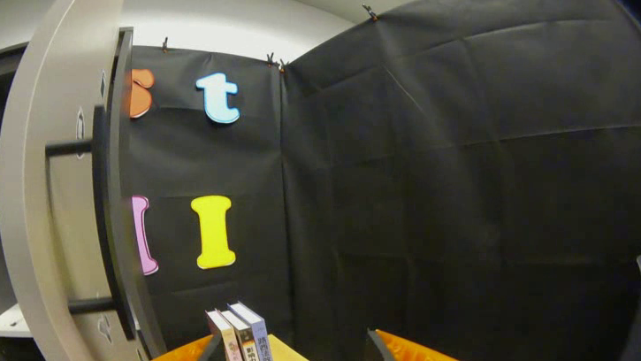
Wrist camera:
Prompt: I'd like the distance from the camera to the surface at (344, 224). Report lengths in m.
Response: Depth: 1.060 metres.

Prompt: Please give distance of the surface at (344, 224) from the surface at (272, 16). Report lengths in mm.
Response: Estimated: 1524 millimetres.

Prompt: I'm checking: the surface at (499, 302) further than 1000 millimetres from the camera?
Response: no

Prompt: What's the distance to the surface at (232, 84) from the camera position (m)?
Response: It's roughly 1.169 metres from the lens.

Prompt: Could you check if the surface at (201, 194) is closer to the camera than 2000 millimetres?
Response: yes

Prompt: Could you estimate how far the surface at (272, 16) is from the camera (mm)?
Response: Roughly 1545 millimetres from the viewpoint.

